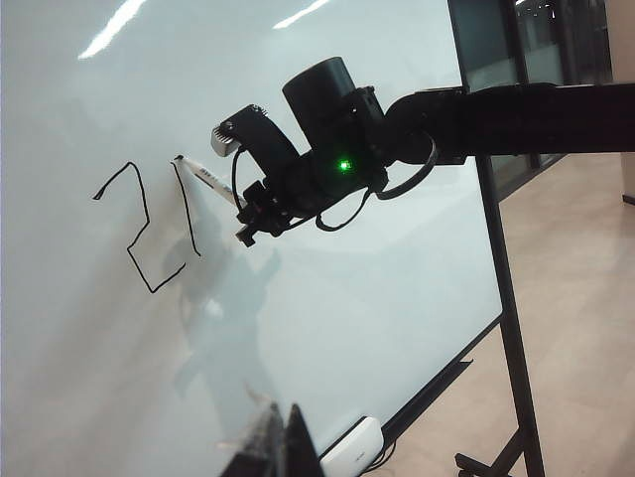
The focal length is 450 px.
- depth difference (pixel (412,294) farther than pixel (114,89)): 34 cm
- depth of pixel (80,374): 48 cm
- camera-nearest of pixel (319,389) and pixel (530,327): Pixel (319,389)
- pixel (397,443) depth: 168 cm
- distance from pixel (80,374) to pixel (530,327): 210 cm
